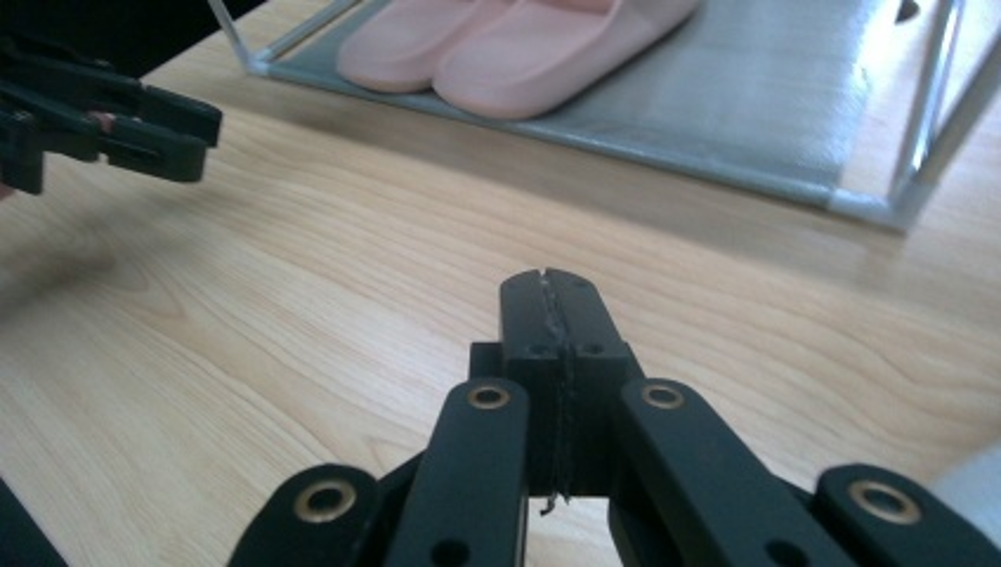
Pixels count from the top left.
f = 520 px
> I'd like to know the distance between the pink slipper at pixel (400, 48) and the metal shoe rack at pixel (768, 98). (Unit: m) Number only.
0.239
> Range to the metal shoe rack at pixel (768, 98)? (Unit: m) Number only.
0.307
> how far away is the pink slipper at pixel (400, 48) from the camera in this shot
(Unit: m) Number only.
0.351
